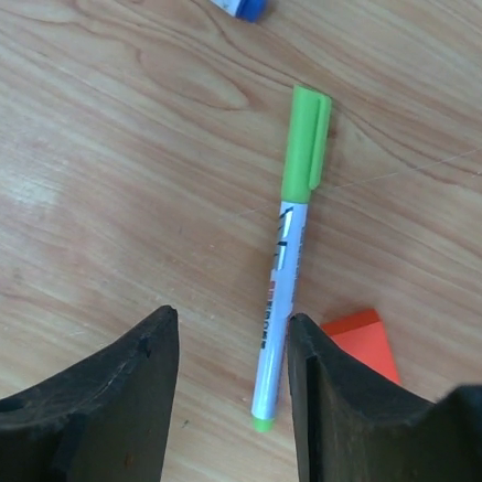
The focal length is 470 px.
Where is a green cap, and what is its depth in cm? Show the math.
Pixel: (311, 104)
Endpoints: (300, 202), (313, 90)
Size in pixels = sqrt((313 - 300)^2 + (202 - 90)^2) = 113 px
Actual size: about 3.9 cm
Distance = focal length * actual size / size in pixels = 470 * 3.9 / 113 = 16.2 cm
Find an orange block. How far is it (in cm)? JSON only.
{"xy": [356, 331], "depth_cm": 18.6}
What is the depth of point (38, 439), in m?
0.05
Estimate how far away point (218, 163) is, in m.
0.18
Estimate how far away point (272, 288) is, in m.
0.18
